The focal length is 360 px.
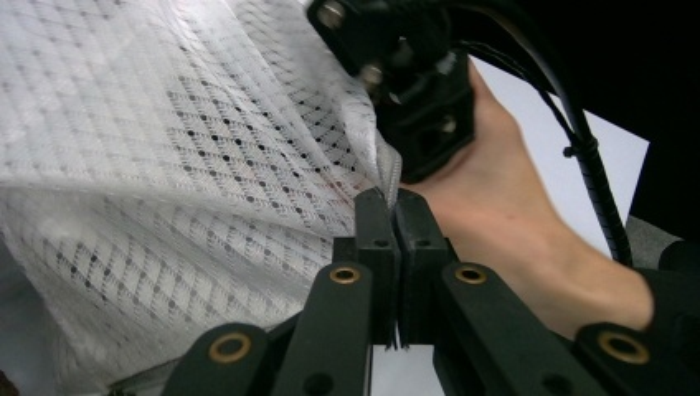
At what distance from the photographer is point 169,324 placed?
0.471ft

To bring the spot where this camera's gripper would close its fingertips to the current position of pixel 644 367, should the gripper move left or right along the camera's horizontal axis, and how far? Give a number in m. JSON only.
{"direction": "right", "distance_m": 0.032}

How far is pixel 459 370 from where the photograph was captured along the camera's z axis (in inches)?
2.60

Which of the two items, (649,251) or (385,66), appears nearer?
(385,66)

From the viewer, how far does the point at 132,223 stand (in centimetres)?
15.5

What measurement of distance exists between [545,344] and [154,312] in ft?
0.467

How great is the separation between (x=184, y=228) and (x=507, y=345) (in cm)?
13.7

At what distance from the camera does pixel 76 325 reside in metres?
0.144

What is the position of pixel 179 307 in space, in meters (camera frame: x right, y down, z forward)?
(-0.070, 0.045, 0.146)

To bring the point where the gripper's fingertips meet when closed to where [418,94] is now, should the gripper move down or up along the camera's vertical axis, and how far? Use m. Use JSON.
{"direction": "up", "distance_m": 0.045}

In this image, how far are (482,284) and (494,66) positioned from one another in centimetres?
44.2

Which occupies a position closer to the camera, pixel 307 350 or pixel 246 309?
pixel 307 350

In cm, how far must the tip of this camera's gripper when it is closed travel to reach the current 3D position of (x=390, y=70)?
5.5

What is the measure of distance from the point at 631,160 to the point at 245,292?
0.377 m

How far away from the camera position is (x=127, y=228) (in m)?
0.155

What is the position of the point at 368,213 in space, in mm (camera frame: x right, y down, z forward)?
(5, 4, 93)

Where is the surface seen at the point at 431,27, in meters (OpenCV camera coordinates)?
(0.026, -0.055, 0.115)

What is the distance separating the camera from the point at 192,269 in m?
0.155

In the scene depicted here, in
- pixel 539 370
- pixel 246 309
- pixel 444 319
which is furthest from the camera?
pixel 246 309

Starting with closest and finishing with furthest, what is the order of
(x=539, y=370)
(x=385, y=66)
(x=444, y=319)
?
(x=539, y=370) → (x=444, y=319) → (x=385, y=66)

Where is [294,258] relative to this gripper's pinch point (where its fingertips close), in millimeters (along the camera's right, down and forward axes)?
(-33, 18, 40)

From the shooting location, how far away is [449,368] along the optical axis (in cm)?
7.0

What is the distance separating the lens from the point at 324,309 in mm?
61

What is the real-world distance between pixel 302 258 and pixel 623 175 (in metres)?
0.330

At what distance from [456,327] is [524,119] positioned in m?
0.353

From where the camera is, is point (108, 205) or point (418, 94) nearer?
point (418, 94)

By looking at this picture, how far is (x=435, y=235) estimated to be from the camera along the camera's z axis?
0.082 meters
